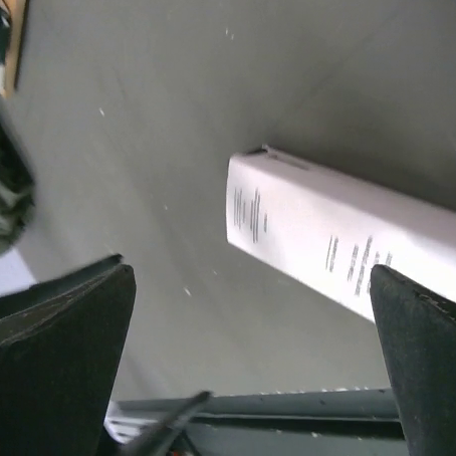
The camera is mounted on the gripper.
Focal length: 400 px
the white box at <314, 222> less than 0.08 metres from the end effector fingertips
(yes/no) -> yes
